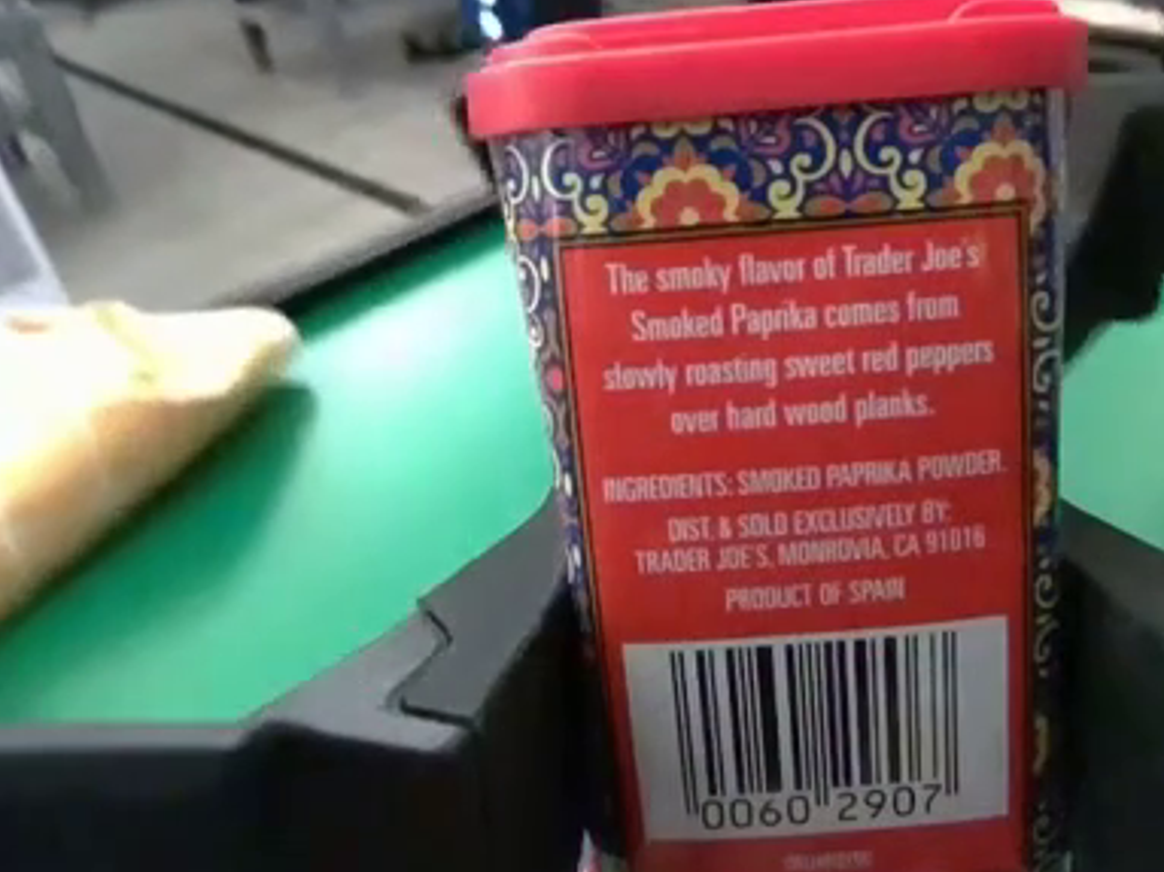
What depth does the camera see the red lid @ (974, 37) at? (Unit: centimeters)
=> 7 centimeters
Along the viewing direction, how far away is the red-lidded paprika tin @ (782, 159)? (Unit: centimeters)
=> 7 centimeters
